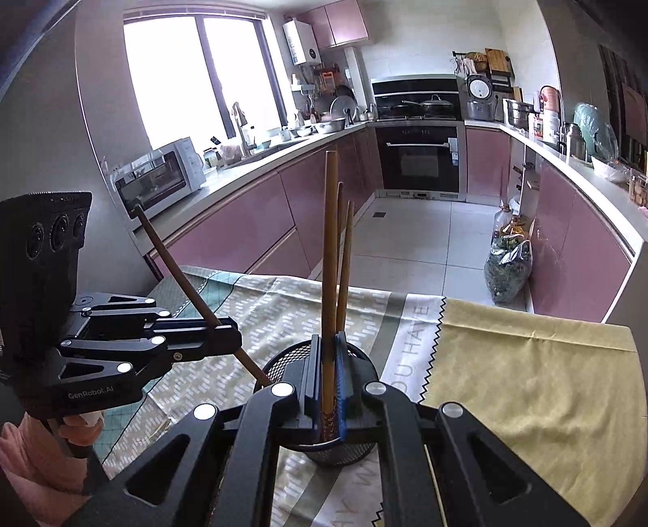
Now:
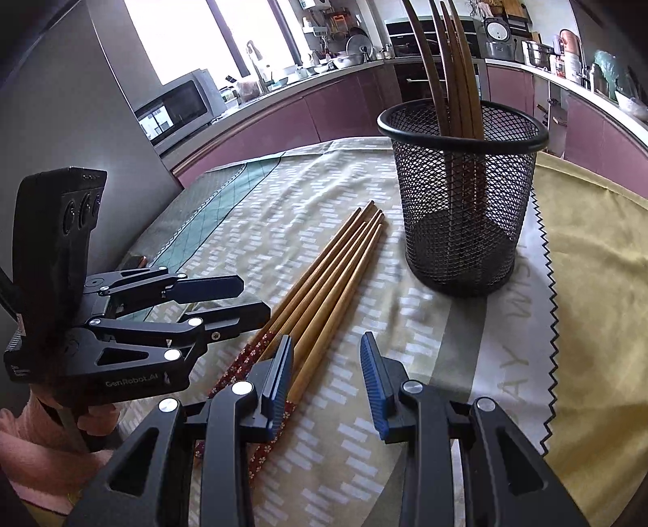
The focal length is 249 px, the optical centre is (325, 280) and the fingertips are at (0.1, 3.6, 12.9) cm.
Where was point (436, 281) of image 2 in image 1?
[307, 454]
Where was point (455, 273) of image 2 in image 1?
[314, 456]
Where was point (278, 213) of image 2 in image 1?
[222, 360]
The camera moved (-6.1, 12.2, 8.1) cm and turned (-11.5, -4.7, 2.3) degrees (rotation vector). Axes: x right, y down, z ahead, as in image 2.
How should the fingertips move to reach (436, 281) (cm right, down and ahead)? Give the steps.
Same point in image 1: (307, 454)
Lens distortion: too large to triangulate
Depth by eye ≈ 14.1 cm
Right of the camera ≈ 6.7 cm
Down from the camera ≈ 0.0 cm
Offset = (right, down, depth) - fingertips = (6.7, 0.0, 14.1) - (0.1, 3.6, 12.9) = (6.6, -3.6, 1.2) cm
Between the fingers? no
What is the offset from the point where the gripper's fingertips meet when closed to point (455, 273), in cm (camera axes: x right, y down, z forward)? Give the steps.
Same point in image 1: (314, 456)
Lens distortion: too large to triangulate
Depth by eye ≈ 12.7 cm
Right of the camera ≈ 7.3 cm
Down from the camera ≈ -0.4 cm
Offset = (right, down, depth) - fingertips = (7.3, -0.4, 12.7) - (0.1, 3.6, 12.9) = (7.2, -4.0, -0.2) cm
Between the fingers? no
